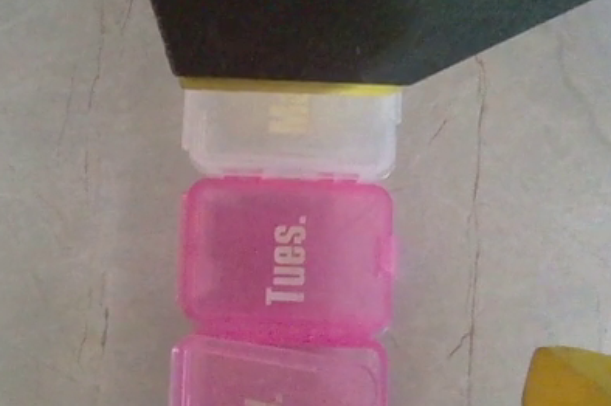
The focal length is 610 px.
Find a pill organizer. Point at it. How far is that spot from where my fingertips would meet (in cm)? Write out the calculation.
Where the fingertips would meet: at (247, 381), depth ≈ 9.3 cm
Pill organizer: at (287, 261), depth ≈ 11.2 cm
Ahead = object depth - fingertip depth = 11.2 - 9.3 = 1.9 cm
Right of the fingertips ≈ 0.8 cm
Down from the fingertips ≈ -1.5 cm
Total distance = √(ahead² + right² + down²) = √(1.9² + 0.8² + (-1.5)²) = 2.5 cm
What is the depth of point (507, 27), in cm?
7.6
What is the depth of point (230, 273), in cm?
11.2
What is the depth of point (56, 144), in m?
0.139
